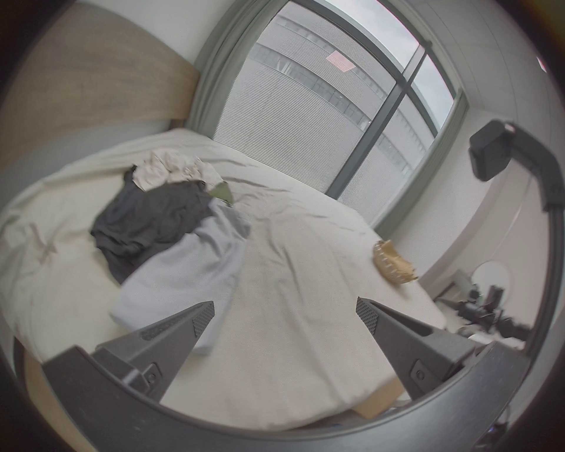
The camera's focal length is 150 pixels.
Question: Let me know the depth of the surface at (319, 270). [centimeters] No need to be exact.
Answer: 45

Question: What's the straight distance from the surface at (322, 262) over to the surface at (258, 360)? [centimeters] No need to be exact.
Answer: 37

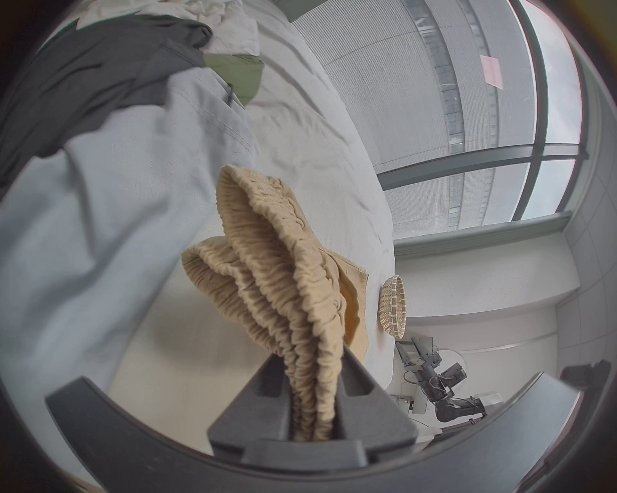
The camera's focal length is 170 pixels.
Question: Let me know the depth of the surface at (416, 285). [centimeters] No need to be exact.
Answer: 175

Question: What's the straight distance from the surface at (353, 157) over to the surface at (445, 150)? [centimeters] No need to be exact.
Answer: 105

